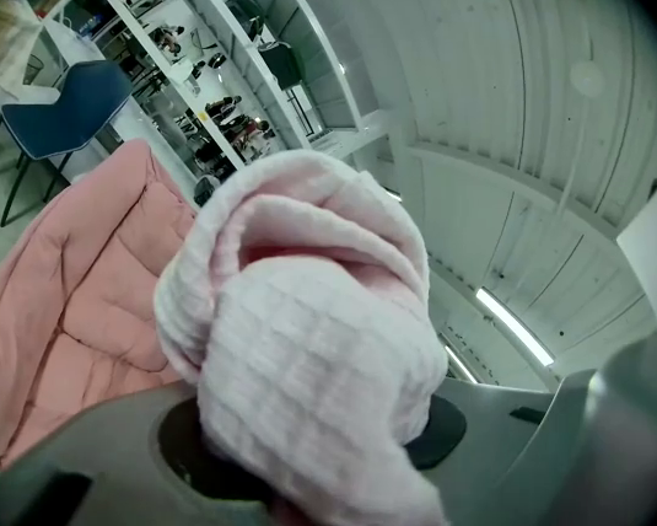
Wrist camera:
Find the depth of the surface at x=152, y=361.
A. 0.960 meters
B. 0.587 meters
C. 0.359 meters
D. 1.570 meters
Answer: C
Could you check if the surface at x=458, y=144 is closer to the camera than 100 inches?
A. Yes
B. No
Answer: A
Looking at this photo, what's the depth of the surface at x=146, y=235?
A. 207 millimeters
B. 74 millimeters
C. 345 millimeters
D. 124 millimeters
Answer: C
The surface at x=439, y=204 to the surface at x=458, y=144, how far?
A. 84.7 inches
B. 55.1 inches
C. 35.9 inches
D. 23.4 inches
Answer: C
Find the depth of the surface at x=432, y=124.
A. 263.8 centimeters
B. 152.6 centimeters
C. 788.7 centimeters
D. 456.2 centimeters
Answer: B
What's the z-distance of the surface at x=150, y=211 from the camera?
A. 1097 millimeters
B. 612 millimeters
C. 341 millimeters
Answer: C
